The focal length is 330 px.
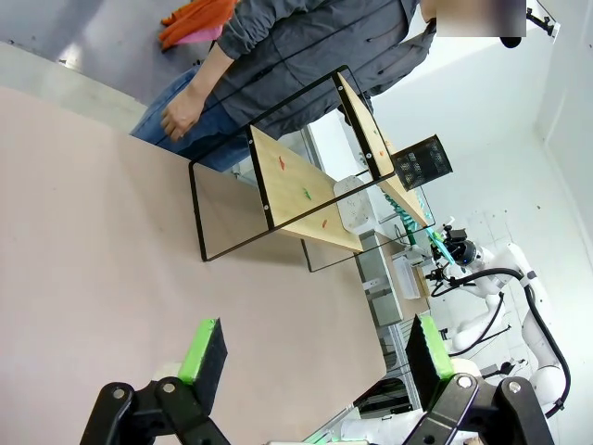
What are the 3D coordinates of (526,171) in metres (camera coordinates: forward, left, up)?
(3.430, -2.752, 0.846)

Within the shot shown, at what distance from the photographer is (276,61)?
25.17 inches

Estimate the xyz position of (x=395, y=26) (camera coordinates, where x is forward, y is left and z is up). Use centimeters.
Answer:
(61.4, -20.2, 46.9)

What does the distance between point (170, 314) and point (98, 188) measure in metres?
0.229

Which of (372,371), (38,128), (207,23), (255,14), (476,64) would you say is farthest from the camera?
(476,64)

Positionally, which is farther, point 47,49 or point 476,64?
point 476,64

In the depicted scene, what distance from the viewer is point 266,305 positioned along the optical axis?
71.3 centimetres

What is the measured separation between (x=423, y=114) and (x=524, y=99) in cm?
132.0

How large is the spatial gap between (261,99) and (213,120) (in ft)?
0.428

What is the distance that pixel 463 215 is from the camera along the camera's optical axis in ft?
12.383

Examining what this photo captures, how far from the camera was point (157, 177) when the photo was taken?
0.579m

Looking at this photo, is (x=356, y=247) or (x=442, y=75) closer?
(x=356, y=247)

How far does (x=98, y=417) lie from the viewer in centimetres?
7.2

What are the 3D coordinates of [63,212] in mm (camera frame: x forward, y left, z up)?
(384, 335, 38)

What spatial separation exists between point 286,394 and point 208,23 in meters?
2.264

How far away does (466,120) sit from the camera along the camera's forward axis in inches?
123.39

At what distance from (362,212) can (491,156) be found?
12.481 feet

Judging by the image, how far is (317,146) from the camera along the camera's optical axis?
1272 mm

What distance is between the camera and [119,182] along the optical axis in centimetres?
49.6

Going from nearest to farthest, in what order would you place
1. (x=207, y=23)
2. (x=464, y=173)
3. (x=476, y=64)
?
(x=207, y=23) < (x=476, y=64) < (x=464, y=173)

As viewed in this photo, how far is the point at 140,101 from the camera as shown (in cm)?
175.1

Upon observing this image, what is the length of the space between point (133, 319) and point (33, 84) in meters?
1.492

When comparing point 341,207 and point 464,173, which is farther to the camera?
point 464,173
